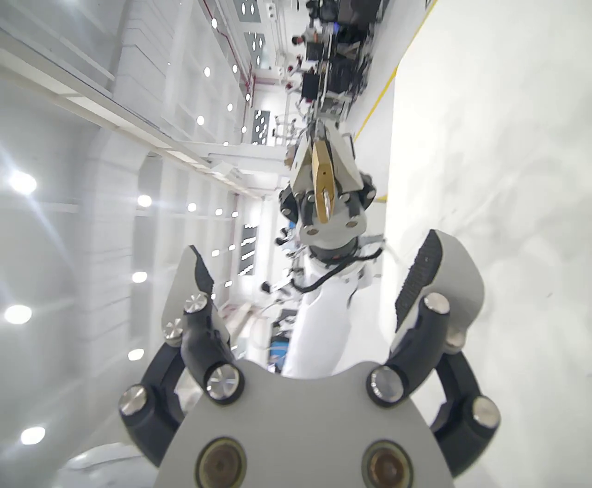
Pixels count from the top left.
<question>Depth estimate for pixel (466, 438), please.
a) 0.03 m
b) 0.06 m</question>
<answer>b) 0.06 m</answer>
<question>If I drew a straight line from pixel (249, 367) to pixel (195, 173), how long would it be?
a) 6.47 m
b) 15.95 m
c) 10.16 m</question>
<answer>a) 6.47 m</answer>
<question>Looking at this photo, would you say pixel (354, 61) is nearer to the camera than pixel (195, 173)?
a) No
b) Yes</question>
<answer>b) Yes</answer>
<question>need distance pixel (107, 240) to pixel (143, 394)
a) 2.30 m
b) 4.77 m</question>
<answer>b) 4.77 m</answer>
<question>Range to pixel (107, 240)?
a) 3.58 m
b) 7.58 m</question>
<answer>a) 3.58 m</answer>
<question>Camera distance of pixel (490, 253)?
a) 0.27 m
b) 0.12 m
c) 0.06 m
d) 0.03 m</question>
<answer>a) 0.27 m</answer>
